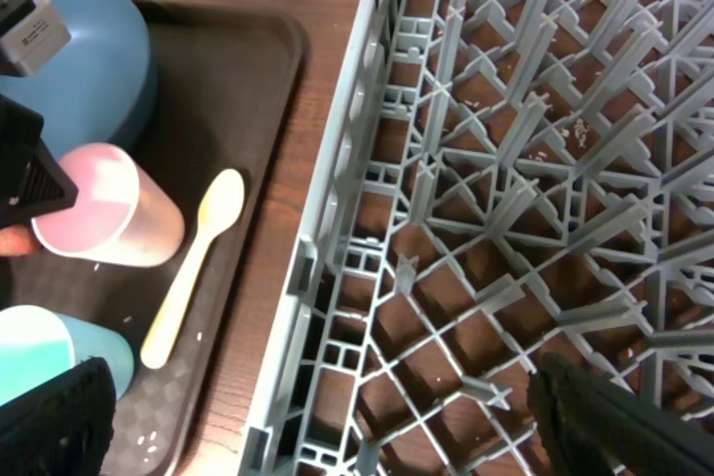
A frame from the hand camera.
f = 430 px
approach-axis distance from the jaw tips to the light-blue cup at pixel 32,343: 146mm
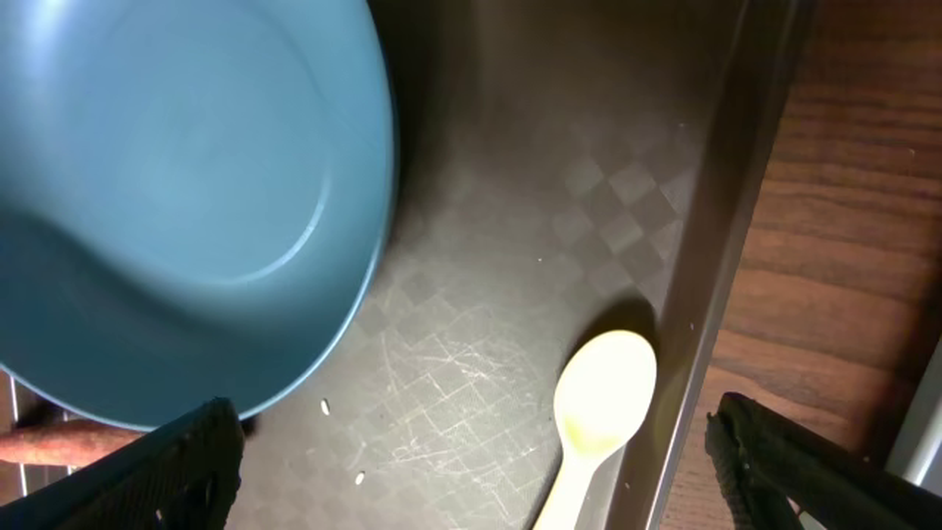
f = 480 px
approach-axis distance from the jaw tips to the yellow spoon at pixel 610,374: 66mm
